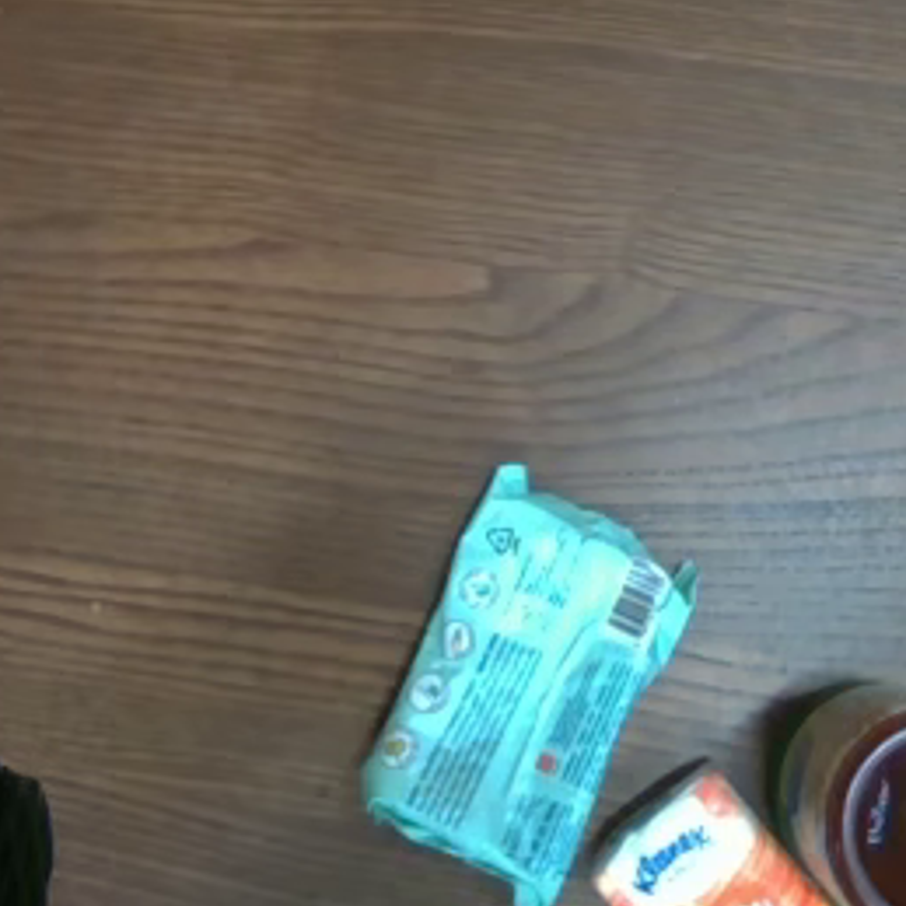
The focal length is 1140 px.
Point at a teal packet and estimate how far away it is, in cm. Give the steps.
Position in the image: (557, 617)
Edges: (444, 851), (603, 520)
Apparent size = sqrt((603 - 444)^2 + (851 - 520)^2) = 367 px
Real size ≈ 11.3 cm
Distance from the camera = focal length * real size / apparent size = 1140 * 11.3 / 367 = 35.1 cm
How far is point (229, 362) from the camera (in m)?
0.40
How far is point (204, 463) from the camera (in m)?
0.40
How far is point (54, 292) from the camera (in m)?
0.41
